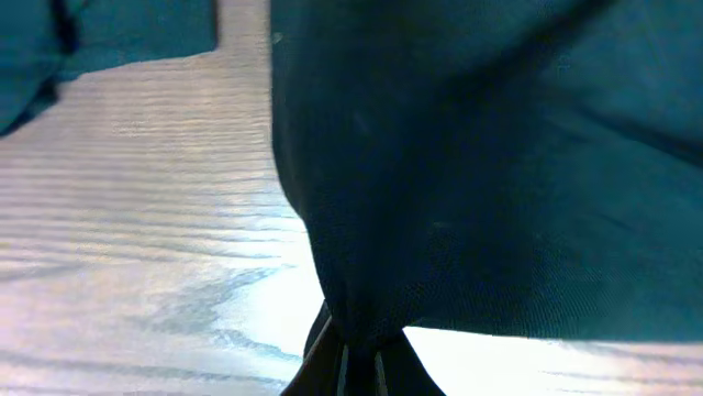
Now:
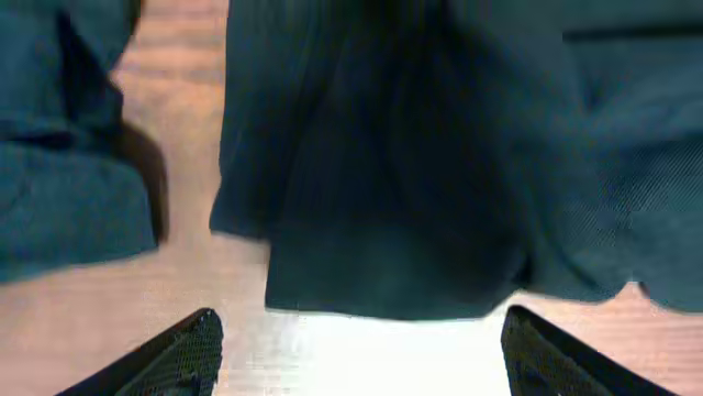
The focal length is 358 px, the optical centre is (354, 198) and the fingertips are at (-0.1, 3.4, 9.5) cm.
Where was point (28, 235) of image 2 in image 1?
[109, 29]
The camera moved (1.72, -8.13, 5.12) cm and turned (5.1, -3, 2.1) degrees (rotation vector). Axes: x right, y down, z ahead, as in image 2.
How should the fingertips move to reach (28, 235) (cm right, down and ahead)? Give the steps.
Same point in image 1: (109, 29)
Lens distortion: small
Corrected for the turn = (109, 29) rotated by (-5.1, 3, -2.1) degrees = (138, 79)
Parallax in y = 79 - 235 = -156 px
Pixels from centre = 79 - 198 = -119 px
Depth = (focal length * move down - pixels from centre * move ahead) / parallax = (358 * (-8.13) - (-119) * 5.12) / (-156) = (-2910.54 - (-609.28)) / (-156) = -2301.26 / (-156) = 14.8 cm
Right of the camera: about -13.7 cm
Down from the camera: about 1.6 cm
Offset = (right, down, depth) - fingertips = (-13.7, 1.6, 14.8) - (-0.1, 3.4, 9.5) = (-13.6, -1.8, 5.3) cm
Would closing now pinch that exact spot? no
